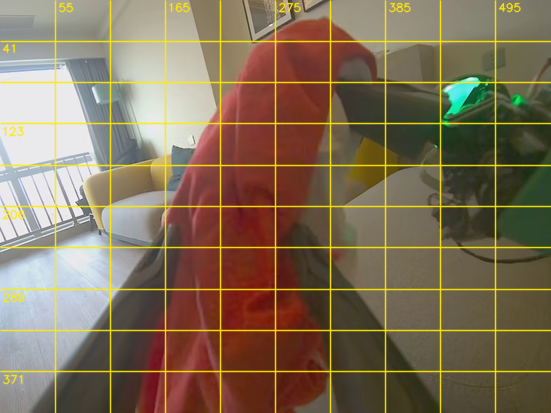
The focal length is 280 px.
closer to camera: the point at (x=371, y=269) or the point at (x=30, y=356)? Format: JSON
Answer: {"answer": "point at (x=371, y=269)"}
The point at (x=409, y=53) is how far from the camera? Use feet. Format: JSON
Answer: {"answer_ft": 4.5}
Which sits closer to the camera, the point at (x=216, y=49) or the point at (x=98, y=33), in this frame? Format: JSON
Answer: {"answer": "point at (x=216, y=49)"}
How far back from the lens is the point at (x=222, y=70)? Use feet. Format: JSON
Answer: {"answer_ft": 7.6}
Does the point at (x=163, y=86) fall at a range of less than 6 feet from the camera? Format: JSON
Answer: {"answer": false}
